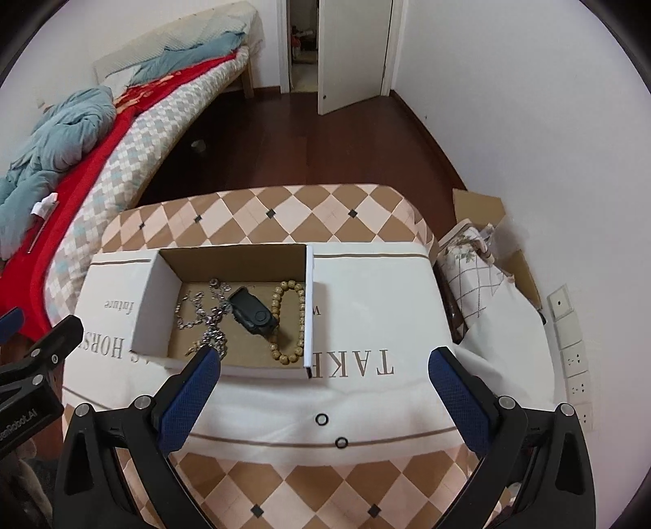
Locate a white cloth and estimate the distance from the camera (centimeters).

column 379, row 301, 29.6 cm

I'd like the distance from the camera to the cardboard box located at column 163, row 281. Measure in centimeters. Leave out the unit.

25.3

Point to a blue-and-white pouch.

not in view

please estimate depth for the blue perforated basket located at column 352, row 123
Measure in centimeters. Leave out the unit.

no blue perforated basket visible

